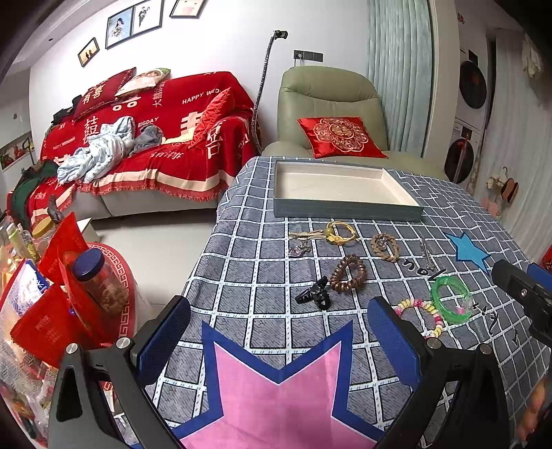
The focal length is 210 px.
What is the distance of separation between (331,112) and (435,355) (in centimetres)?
144.6

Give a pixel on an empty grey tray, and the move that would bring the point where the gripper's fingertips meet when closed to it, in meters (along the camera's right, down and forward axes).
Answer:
[348,209], offset (0.119, -0.080, 0.213)

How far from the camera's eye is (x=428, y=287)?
232 millimetres

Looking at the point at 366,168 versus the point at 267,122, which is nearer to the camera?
the point at 366,168

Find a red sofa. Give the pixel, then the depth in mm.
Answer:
(167,164), 964 mm

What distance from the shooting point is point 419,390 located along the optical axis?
42mm

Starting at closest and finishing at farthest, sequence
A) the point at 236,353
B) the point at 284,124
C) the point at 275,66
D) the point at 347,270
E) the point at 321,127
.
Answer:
the point at 236,353, the point at 347,270, the point at 321,127, the point at 284,124, the point at 275,66

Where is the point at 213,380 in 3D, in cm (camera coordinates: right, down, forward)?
(-5.8, 12.9, 15.2)

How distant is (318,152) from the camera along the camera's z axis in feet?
3.317

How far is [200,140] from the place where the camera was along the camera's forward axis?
1.023 metres

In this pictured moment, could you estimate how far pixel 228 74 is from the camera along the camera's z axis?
126.6 centimetres

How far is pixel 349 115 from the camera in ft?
3.918

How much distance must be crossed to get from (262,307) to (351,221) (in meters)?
0.217

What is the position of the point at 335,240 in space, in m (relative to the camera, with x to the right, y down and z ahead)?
(0.082, 0.006, 0.299)

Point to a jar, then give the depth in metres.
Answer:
[100, 280], 0.340 metres

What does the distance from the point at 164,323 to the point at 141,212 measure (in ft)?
4.345

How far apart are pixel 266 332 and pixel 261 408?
0.078 metres

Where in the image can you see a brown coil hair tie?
[348,273]

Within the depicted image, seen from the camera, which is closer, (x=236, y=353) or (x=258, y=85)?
(x=236, y=353)

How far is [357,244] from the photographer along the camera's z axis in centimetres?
30.5

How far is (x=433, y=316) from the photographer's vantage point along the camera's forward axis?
0.192 meters
